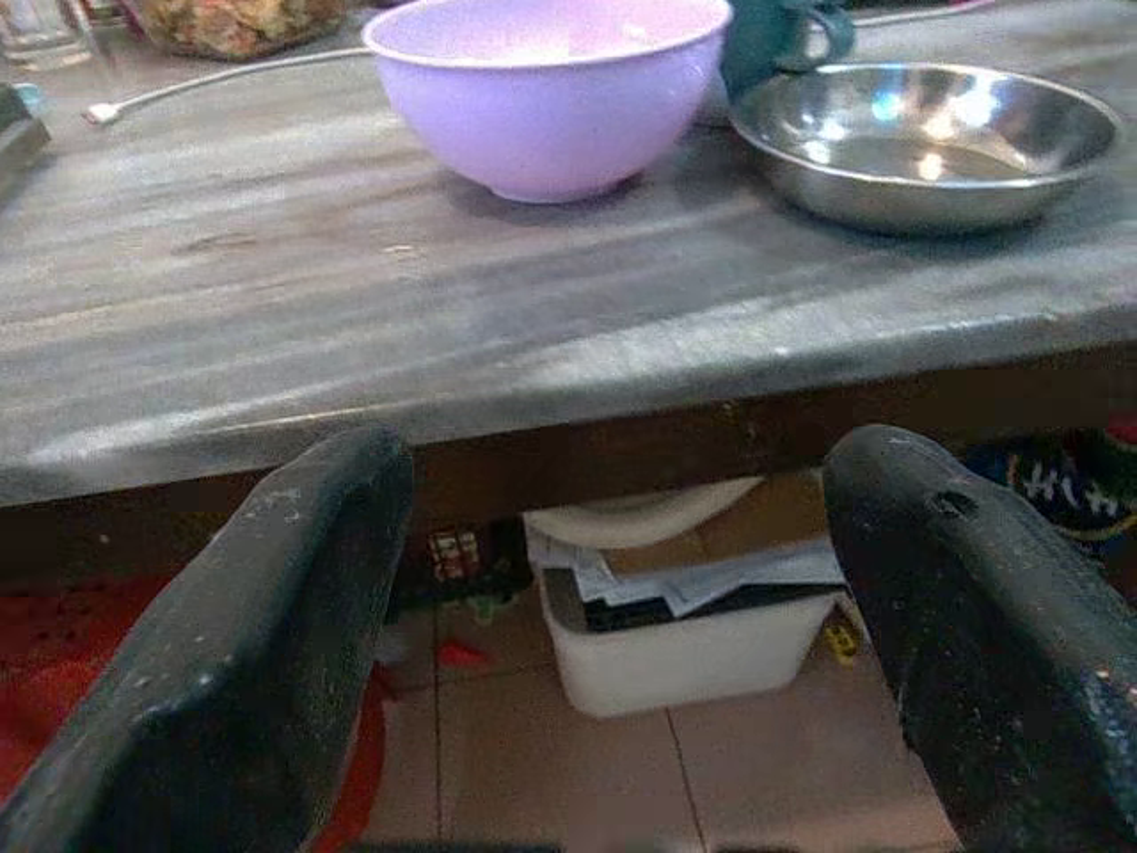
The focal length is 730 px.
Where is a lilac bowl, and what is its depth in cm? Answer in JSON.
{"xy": [548, 91], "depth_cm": 24.1}
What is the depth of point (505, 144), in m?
0.26
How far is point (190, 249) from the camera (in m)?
0.28
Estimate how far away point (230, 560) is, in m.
0.07
